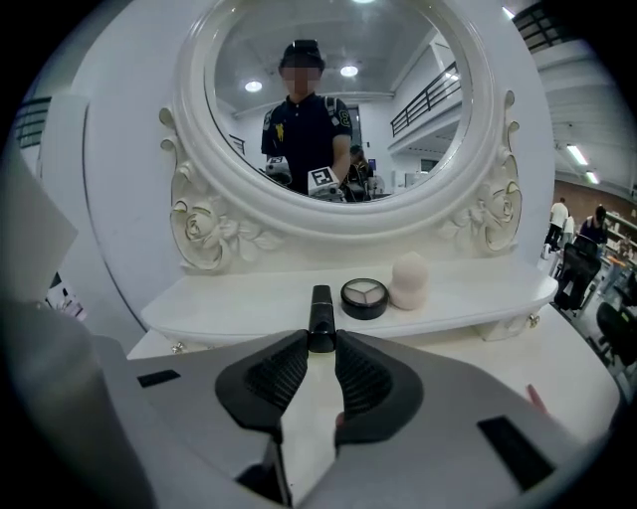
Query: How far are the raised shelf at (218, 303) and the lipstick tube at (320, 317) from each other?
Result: Around 6.4 in.
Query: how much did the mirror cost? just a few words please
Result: can't tell from the photo
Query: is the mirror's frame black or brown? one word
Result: white
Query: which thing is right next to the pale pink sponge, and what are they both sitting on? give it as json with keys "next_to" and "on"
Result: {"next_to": "round compact", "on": "white shelf"}
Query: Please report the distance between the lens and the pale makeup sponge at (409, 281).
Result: Around 5.1 in.
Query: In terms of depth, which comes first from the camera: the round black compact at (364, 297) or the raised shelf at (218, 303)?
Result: The round black compact.
